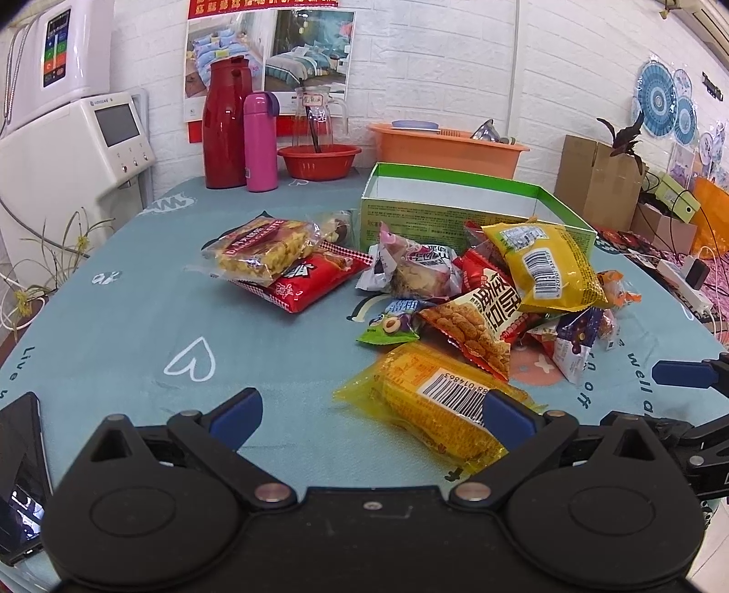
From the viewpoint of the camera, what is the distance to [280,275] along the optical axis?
0.275 meters

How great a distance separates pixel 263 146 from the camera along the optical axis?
0.549 metres

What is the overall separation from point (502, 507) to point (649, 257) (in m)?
0.985

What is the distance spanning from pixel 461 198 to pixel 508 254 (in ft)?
0.954

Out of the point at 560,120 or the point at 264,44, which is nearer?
the point at 264,44

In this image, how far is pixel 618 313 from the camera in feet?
1.027

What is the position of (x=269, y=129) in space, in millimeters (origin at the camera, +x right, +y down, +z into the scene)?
(-192, -336, 537)

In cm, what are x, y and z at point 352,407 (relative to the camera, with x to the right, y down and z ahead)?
(-1.3, 6.0, 20.8)

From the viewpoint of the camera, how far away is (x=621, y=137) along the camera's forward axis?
0.681 metres

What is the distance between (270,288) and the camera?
27.8cm

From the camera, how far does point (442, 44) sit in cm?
63.2

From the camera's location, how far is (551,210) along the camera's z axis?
442mm

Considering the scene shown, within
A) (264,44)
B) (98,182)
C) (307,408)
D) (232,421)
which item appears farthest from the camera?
(264,44)

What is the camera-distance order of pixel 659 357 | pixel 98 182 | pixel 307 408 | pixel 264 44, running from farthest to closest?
pixel 264 44 → pixel 98 182 → pixel 659 357 → pixel 307 408

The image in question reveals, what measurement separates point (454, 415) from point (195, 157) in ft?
2.779

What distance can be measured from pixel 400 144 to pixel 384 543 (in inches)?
24.55

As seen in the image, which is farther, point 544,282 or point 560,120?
point 560,120

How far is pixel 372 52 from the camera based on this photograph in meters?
0.630

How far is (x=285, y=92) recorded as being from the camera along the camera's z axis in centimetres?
64.0

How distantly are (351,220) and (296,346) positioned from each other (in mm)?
191

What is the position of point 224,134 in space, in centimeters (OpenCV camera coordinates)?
(-30.3, -36.1, 57.5)

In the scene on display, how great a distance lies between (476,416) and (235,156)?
2.208ft

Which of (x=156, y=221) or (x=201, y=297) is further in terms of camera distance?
(x=156, y=221)
